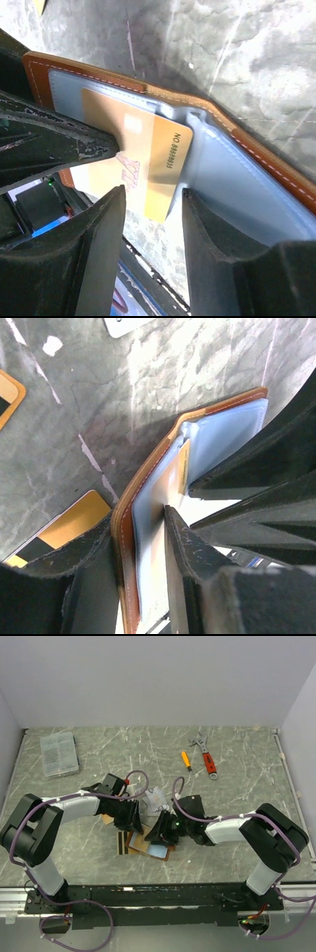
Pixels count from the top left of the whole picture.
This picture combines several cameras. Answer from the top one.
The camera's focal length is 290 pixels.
[INFO] axial distance tip to the orange-gold credit card at 143,148: 0.7 centimetres.
[INFO] measured fingertip distance to the card holder at 287,191: 7.1 centimetres.
[INFO] L/R offset to the orange-gold credit card at 143,148: Left by 0.4 centimetres.
